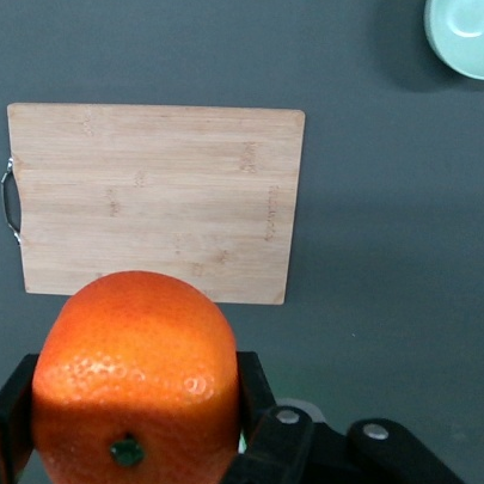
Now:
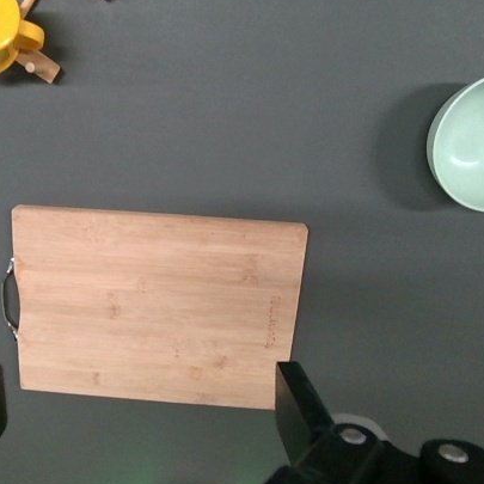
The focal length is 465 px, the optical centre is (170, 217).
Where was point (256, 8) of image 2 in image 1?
out of view
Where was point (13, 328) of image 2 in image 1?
[15, 230]
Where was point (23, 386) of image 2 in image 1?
[28, 290]
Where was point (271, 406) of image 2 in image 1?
[273, 301]
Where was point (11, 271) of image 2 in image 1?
[10, 171]
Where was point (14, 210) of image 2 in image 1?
[10, 107]
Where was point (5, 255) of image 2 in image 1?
[3, 154]
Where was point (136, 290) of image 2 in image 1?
[135, 185]
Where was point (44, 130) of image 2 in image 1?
[35, 22]
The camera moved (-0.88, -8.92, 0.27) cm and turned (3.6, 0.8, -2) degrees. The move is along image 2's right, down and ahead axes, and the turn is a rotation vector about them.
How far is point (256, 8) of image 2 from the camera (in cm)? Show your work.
In image 1: out of view, so can't triangulate
Estimated depth ≈ 45.9 cm
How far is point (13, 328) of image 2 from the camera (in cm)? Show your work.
In image 1: (15, 230)
Lens distortion: small
Corrected for the turn = (15, 230) rotated by (-3.6, -0.8, 2) degrees = (6, 254)
Shift in y = 254 - 328 = -74 px
Pixels from centre = 254 - 217 = 37 px
Depth = (focal length · move down - pixels from centre · move ahead) / shift = (465 · (-8.92) - 37 · 0.27) / (-74) = (-4147.8 - 9.99) / (-74) = -4157.79 / (-74) = 56.2 cm
